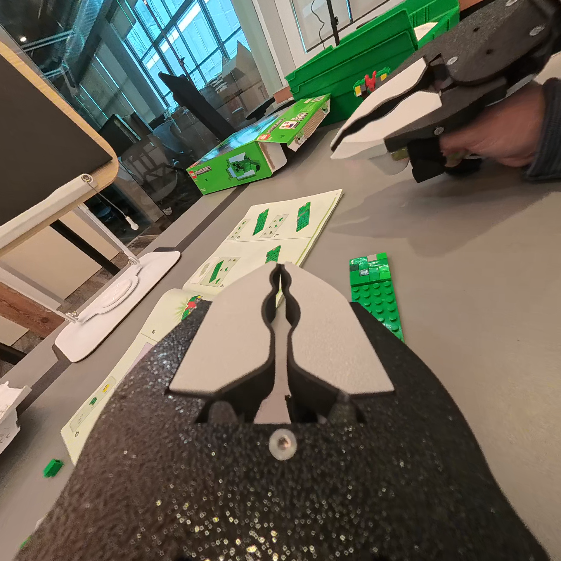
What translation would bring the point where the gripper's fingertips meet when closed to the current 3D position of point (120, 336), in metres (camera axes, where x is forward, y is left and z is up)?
(0.184, 0.223, -0.087)

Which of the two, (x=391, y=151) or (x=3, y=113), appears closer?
(x=391, y=151)

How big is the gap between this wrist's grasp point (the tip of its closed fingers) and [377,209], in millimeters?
180

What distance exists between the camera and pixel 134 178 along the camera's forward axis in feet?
11.065

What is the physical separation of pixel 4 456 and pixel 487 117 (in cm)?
56.3

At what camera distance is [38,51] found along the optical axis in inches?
138.80

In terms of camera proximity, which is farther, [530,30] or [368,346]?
[530,30]

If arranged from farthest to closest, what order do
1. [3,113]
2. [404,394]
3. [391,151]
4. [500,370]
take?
1. [3,113]
2. [391,151]
3. [500,370]
4. [404,394]

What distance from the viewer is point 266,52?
137.24 inches

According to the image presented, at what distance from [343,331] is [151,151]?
4.250 meters

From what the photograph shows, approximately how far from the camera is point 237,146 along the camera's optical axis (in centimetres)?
50.0

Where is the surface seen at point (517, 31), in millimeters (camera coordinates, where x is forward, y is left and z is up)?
(147, -148, 156)

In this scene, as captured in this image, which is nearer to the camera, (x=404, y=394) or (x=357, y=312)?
(x=404, y=394)

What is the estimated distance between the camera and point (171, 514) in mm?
41

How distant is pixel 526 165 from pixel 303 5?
15.240 feet

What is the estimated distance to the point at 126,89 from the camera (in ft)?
14.492

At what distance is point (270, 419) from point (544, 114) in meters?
0.291

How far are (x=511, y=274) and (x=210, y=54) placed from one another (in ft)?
18.278

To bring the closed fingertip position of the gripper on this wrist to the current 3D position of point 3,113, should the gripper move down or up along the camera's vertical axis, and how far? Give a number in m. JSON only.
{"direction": "up", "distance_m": 0.213}

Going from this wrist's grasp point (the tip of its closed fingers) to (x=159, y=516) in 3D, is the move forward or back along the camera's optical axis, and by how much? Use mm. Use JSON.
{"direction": "back", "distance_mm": 104}

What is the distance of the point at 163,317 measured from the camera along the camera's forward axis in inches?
11.19

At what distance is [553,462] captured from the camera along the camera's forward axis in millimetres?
97

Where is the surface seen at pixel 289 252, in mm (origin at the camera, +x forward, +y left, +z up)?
(282, -10, 34)

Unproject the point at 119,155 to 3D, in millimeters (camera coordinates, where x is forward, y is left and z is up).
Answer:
(3536, 2417, 1881)

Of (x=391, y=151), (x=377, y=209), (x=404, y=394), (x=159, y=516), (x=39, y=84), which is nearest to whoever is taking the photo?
(x=159, y=516)

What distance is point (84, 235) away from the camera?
3065 millimetres

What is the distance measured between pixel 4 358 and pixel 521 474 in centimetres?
215.3
